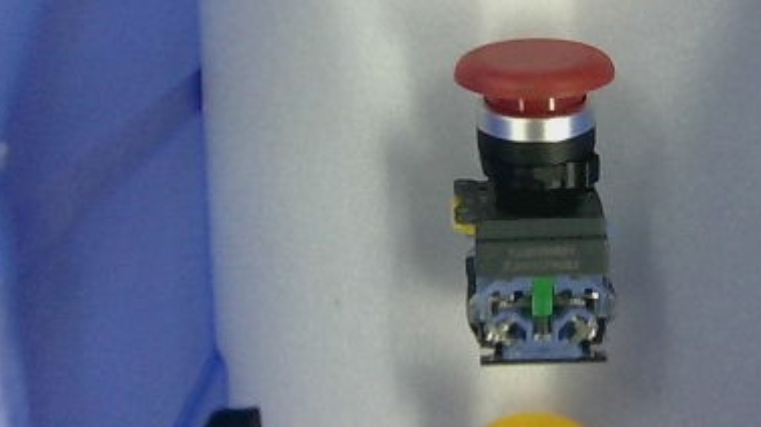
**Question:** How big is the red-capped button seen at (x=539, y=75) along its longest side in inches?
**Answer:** 1.5in

